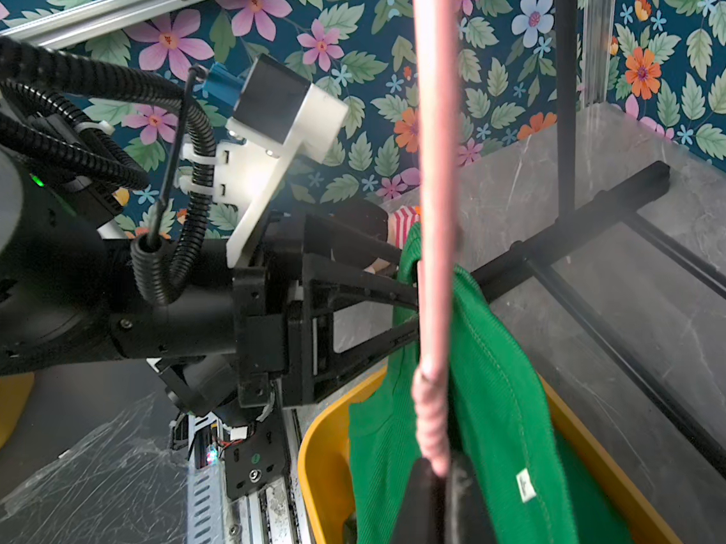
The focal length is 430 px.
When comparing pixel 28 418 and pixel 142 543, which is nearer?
pixel 142 543

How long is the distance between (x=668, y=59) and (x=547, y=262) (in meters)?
0.40

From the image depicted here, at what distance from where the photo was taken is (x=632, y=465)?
0.42 meters

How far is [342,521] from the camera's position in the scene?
1.488 ft

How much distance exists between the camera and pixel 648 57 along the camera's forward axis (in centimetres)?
65.9

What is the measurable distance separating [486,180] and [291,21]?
40.5 cm

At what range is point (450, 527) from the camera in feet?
0.23

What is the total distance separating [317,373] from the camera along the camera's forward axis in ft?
0.74

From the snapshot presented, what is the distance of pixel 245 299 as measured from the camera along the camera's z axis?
210 mm

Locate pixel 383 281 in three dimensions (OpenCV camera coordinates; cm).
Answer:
(1.4, 0.4, 24.4)

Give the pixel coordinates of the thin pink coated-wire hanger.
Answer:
(434, 128)

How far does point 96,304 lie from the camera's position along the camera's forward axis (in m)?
0.21

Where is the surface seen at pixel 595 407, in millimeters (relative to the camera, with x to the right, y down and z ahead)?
(264, 142, 461)

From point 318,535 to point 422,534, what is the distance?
15.37 inches

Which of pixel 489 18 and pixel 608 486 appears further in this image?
pixel 489 18

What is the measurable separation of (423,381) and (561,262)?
1.924 feet

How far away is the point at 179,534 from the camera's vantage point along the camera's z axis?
53.8 centimetres

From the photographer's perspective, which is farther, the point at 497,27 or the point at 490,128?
the point at 490,128
